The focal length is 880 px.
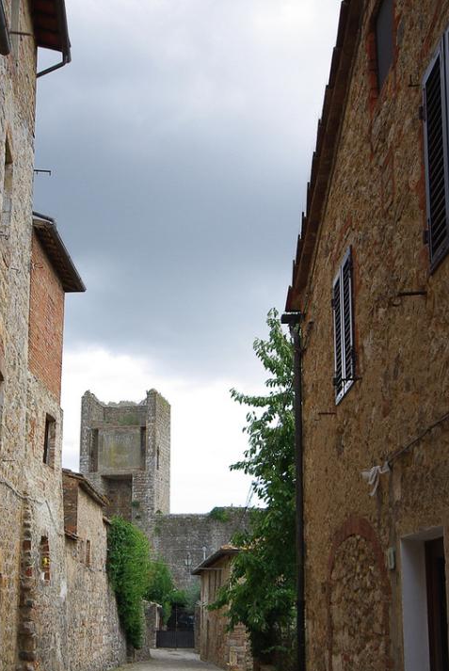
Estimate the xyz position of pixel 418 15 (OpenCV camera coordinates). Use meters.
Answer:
(1.07, -1.76, 5.43)

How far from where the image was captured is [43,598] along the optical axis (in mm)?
14382

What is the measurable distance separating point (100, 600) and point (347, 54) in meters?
17.9

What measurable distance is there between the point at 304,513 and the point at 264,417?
4.92 meters

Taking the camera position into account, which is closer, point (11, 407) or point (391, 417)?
point (391, 417)

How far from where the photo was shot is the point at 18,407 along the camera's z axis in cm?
1341

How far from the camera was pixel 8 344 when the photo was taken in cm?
1252

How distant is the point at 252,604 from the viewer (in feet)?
48.2

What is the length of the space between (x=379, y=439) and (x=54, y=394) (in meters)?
12.2

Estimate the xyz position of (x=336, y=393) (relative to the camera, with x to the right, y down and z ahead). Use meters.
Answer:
(0.96, 0.52, 7.72)

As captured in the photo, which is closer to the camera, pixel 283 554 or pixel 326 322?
pixel 326 322

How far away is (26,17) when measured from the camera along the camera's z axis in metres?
13.2

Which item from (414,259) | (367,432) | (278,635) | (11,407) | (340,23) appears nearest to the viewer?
(414,259)

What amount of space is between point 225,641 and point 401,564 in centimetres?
2273

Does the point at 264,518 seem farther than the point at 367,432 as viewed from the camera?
Yes

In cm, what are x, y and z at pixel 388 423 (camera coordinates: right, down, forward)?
(102, 56, 559)

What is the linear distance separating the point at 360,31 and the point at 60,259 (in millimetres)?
10703

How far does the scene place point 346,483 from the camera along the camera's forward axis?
7080mm

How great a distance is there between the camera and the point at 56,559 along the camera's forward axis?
52.9ft

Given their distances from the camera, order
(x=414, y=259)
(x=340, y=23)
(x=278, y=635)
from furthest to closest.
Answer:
(x=278, y=635) → (x=340, y=23) → (x=414, y=259)

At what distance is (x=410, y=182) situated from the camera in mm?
5402

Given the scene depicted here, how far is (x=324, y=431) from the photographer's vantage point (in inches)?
334

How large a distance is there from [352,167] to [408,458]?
3.13 metres
